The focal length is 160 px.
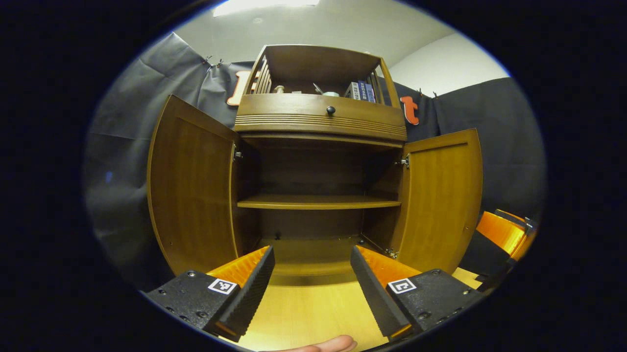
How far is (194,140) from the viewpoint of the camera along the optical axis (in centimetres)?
21.3

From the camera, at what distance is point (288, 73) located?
2.083 feet

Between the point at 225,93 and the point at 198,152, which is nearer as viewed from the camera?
the point at 198,152

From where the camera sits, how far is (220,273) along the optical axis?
75 millimetres

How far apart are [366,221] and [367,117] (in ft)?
1.833

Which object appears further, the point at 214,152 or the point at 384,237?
the point at 384,237

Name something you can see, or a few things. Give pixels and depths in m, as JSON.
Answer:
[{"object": "dark knob", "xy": [331, 110], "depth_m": 0.383}, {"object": "wooden shoe cabinet", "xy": [318, 127], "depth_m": 0.390}]

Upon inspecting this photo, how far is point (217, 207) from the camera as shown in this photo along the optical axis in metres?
0.307

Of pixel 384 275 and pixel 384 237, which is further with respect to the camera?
pixel 384 237

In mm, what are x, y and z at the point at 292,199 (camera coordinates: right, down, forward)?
(-66, 76, 498)

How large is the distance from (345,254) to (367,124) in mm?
560

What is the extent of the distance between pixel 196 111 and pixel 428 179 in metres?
0.535

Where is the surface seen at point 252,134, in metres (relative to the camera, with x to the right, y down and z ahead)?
(-0.161, -0.135, 0.378)

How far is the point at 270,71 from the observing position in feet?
1.991

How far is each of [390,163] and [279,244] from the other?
2.097ft

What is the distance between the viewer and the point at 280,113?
380mm

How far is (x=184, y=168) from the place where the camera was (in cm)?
19.4

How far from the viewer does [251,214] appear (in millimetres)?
583
